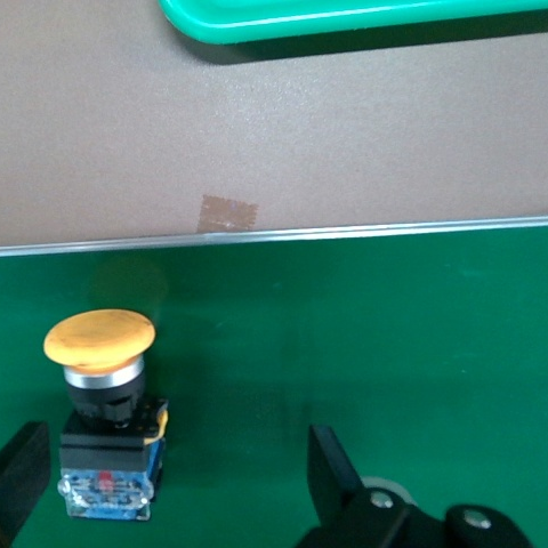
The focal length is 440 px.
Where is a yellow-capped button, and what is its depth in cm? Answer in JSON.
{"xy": [98, 341], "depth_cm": 15.9}
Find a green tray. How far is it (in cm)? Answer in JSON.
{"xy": [215, 22], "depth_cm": 19.4}
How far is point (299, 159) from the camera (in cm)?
22.7
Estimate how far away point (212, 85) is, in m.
0.222
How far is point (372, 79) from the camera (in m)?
0.216
